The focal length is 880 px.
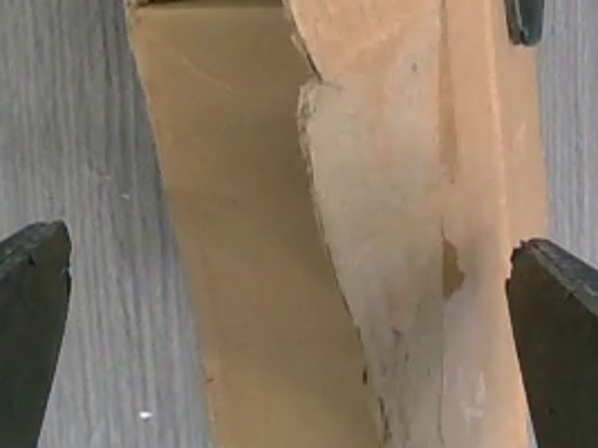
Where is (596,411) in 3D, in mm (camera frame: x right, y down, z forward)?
(36, 22, 107)

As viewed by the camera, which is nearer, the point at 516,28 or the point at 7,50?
the point at 516,28

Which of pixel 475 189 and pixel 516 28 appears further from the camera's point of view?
pixel 516 28

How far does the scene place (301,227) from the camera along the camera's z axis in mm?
154

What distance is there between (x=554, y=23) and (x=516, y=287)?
21.8 centimetres

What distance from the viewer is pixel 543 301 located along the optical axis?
12.9cm

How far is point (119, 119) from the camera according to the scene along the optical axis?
266 mm

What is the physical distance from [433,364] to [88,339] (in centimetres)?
15.5

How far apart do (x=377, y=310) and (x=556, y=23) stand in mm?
244

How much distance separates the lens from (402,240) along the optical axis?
13.3 centimetres

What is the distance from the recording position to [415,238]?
0.136m

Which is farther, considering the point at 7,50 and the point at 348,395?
the point at 7,50

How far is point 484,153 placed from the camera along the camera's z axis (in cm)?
15.5

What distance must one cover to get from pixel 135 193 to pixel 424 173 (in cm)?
15.2

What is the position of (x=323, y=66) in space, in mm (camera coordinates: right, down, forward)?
(3, -21, 113)

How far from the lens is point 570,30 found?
13.36 inches

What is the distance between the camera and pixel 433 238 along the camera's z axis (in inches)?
5.55

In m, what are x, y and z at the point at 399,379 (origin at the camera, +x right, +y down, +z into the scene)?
(0.015, 0.023, 0.134)

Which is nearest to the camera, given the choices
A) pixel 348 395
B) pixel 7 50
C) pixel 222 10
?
pixel 222 10

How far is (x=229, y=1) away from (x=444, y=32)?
3.5 centimetres

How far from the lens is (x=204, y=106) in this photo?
0.150 m

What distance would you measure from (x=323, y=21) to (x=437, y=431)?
72 mm

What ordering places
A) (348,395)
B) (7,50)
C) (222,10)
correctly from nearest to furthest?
1. (222,10)
2. (348,395)
3. (7,50)
